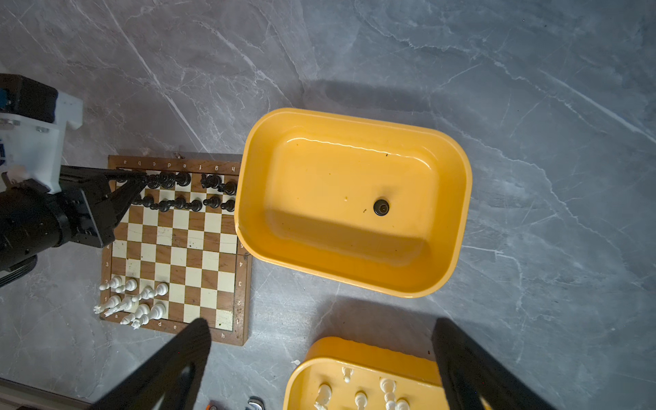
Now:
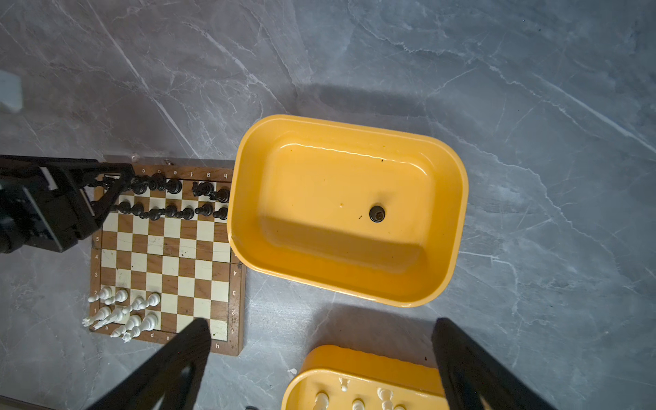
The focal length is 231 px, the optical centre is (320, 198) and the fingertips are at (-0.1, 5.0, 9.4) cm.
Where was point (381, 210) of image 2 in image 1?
[385, 203]
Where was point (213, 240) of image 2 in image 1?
[220, 231]
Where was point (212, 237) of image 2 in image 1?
[219, 229]
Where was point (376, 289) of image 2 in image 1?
[380, 280]
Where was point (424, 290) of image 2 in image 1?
[427, 282]
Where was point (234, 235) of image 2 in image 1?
[242, 227]
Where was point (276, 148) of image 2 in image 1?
[283, 142]
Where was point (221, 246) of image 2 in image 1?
[228, 238]
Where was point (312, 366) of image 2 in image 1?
[315, 355]
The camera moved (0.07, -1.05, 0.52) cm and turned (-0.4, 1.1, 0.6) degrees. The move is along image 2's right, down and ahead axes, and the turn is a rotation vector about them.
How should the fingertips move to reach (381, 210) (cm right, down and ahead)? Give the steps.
In image 1: (385, 203)
Lens distortion: small
With the camera's turn undone = (385, 203) rotated by (0.4, -1.1, -0.6) degrees = (380, 201)
Disparity in y = 201 - 210 = -9 px, too small to triangulate
Estimated depth ≈ 29.0 cm
Right of the camera = (x - centre x) · depth / focal length = (381 - 320) · 29.0 / 231 = 7.7 cm
Down from the camera = (y - centre y) · depth / focal length = (210 - 198) · 29.0 / 231 = 1.5 cm
Offset = (right, down, depth) - fingertips = (7.7, 1.5, 29.0) - (-0.1, 5.0, 9.4) = (7.8, -3.5, 19.6) cm
Is that point where the fingertips would close? no
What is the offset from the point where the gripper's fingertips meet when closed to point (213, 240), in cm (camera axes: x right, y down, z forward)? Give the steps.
In image 1: (220, 231)
Lens distortion: small
With the camera's turn undone = (220, 231) rotated by (0.4, -1.1, -0.6) degrees = (215, 231)
Disparity in y = 231 - 240 = -9 px, too small to triangulate
Estimated depth ≈ 31.7 cm
Right of the camera ≈ -14.7 cm
Down from the camera ≈ 5.3 cm
Offset = (right, down, depth) - fingertips = (-14.7, 5.3, 31.7) - (-0.1, 5.0, 9.4) = (-14.6, 0.3, 22.3) cm
Is that point where the fingertips would close? no
